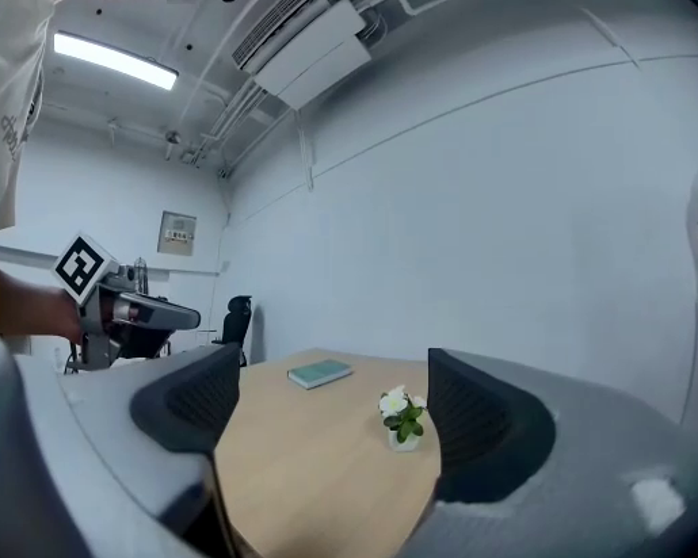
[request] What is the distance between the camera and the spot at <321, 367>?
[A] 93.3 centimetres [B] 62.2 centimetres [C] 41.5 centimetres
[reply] A
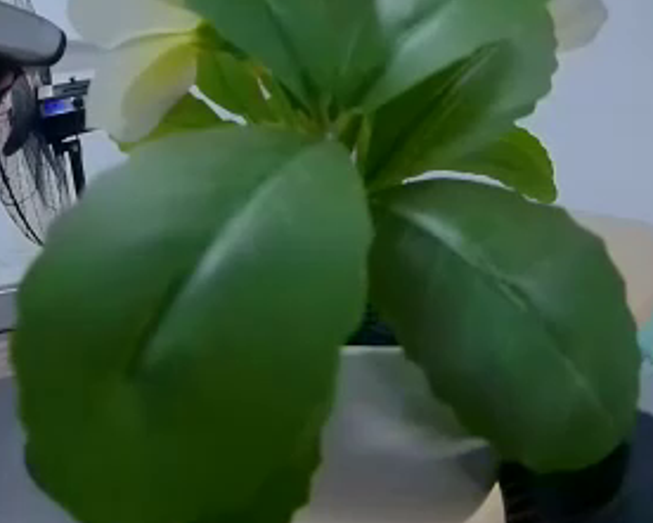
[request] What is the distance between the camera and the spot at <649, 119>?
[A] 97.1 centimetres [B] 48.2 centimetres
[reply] B
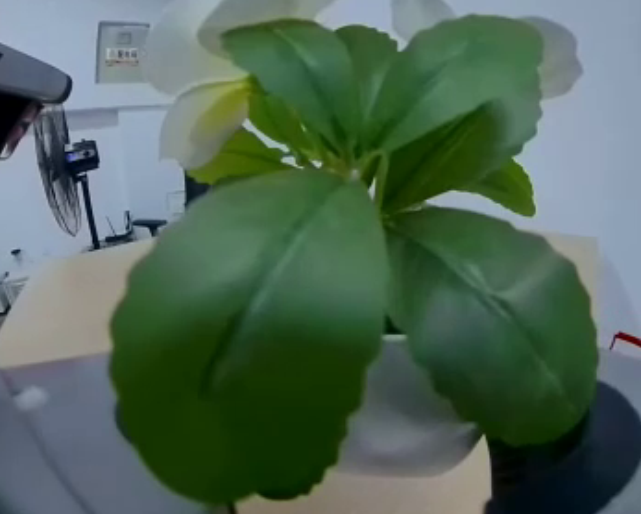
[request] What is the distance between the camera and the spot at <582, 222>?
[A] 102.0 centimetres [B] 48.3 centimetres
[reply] B
